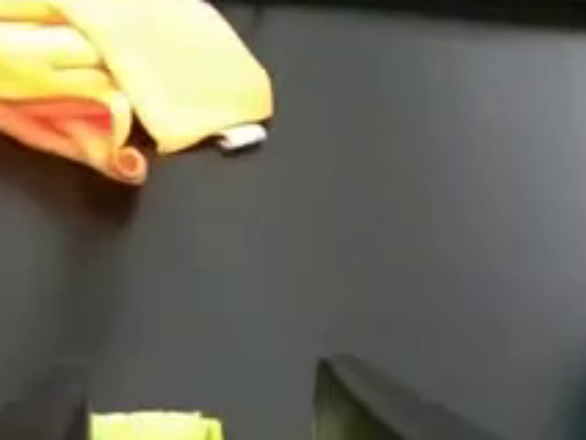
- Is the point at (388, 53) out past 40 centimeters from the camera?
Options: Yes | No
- Yes
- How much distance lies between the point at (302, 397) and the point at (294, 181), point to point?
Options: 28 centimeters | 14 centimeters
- 14 centimeters
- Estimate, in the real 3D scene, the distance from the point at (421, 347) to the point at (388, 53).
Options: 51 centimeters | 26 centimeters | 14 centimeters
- 26 centimeters
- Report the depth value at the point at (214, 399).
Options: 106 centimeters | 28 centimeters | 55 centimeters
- 28 centimeters
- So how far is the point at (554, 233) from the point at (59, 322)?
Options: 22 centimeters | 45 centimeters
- 22 centimeters
